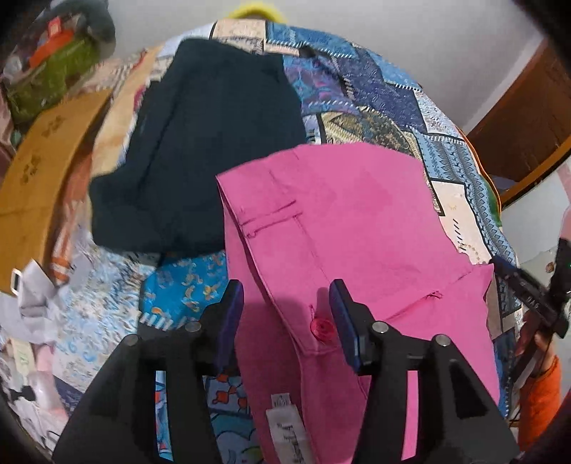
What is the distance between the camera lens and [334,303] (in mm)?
105

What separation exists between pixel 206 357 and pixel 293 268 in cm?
9.0

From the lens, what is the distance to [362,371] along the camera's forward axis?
0.06m

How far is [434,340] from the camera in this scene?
6.3cm

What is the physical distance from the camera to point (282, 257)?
15.1 cm

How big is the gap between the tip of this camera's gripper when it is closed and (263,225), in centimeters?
5.6

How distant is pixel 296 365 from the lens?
10.8cm

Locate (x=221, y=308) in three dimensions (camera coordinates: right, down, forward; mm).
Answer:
(-29, 35, 90)

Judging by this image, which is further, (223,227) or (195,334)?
(223,227)

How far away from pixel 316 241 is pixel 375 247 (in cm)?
5.1

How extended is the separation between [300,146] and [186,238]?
0.462ft

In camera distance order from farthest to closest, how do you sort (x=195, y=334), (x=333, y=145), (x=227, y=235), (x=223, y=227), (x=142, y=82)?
(x=142, y=82), (x=333, y=145), (x=223, y=227), (x=227, y=235), (x=195, y=334)

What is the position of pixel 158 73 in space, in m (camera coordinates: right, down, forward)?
(-0.256, -0.313, 0.299)

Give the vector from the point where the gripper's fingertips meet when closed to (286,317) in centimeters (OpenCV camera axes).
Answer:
(0.0, 1.6, -1.0)

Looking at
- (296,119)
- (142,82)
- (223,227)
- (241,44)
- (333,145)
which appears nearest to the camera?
(223,227)

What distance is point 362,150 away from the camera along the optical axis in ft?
0.75

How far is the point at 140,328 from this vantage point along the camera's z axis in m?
0.18

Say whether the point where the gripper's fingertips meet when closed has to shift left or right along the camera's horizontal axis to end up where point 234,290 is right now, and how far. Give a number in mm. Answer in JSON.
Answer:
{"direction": "left", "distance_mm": 26}

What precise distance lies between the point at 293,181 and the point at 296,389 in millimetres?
157

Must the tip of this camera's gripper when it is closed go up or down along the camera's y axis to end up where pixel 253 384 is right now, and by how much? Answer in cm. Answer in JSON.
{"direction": "down", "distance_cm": 5.8}

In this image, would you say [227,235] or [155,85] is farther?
[155,85]

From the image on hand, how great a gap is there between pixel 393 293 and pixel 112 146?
41.3 centimetres

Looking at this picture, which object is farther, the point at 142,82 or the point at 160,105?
the point at 142,82

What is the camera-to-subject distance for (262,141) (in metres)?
0.22

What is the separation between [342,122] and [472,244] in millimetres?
298

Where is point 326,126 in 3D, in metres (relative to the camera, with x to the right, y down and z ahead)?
(0.052, -0.136, 0.265)

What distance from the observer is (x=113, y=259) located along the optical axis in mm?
199
